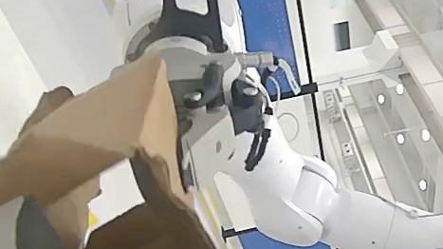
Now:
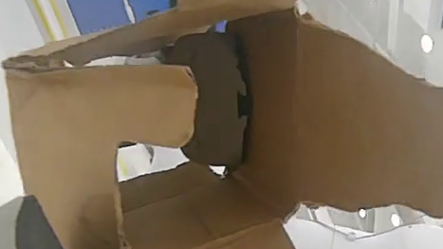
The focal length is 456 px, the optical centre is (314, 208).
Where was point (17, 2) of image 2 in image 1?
out of view
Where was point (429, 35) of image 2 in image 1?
out of view
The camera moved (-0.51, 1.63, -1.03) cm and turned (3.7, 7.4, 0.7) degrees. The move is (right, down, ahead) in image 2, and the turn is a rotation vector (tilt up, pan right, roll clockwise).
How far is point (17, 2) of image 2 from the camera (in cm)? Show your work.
Same point in image 1: out of view, so can't triangulate
Estimated depth ≈ 239.7 cm
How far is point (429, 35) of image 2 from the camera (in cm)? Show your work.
Same point in image 1: out of view, so can't triangulate
Estimated depth ≈ 552.4 cm
